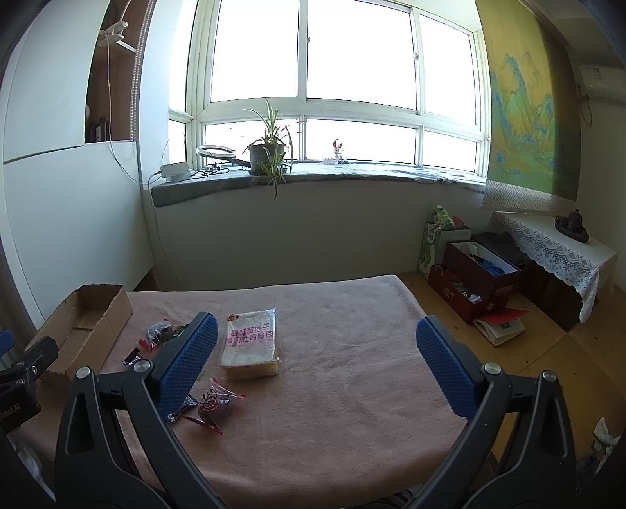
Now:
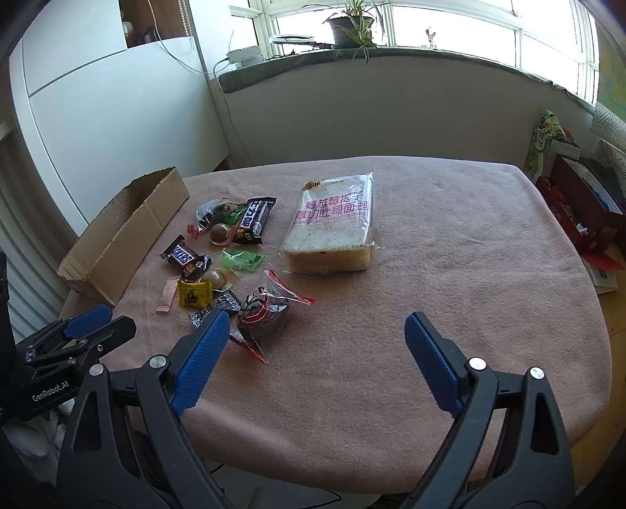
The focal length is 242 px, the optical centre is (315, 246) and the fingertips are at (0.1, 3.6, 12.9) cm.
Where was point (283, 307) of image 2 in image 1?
[227, 400]
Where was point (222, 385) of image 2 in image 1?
[194, 453]
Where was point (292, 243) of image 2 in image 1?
[225, 360]
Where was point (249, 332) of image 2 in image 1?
[209, 415]
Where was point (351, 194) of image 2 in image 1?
[261, 325]
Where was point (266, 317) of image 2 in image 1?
[217, 407]
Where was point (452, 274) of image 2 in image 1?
[335, 370]
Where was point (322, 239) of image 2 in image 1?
[245, 358]
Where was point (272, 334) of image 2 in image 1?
[222, 418]
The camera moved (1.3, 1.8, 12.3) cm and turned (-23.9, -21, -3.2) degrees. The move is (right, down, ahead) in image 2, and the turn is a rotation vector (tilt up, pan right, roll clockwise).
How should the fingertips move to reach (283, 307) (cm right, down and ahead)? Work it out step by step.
In image 1: (227, 400)
Lens distortion: too large to triangulate
Depth ≈ 18.2 cm
Right of the camera = (x - centre x) * depth / focal length = (283 - 315) * 18.2 / 242 = -2.4 cm
Down from the camera = (y - centre y) * depth / focal length = (307 - 246) * 18.2 / 242 = 4.6 cm
From the fingertips = (right, down, depth) - fingertips = (-2.4, 4.6, 18.2) - (0.1, 3.6, 12.9) = (-2.5, 1.0, 5.3) cm
Is that point where the fingertips would close? no
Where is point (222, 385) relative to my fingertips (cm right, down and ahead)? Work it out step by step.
In image 1: (194, 453)
Lens distortion: too large to triangulate
Depth ≈ 15.7 cm
Right of the camera ≈ -7.3 cm
Down from the camera ≈ 11.0 cm
From the fingertips = (right, down, depth) - fingertips = (-7.3, 11.0, 15.7) - (0.1, 3.6, 12.9) = (-7.4, 7.4, 2.8) cm
Is that point where the fingertips would close? no
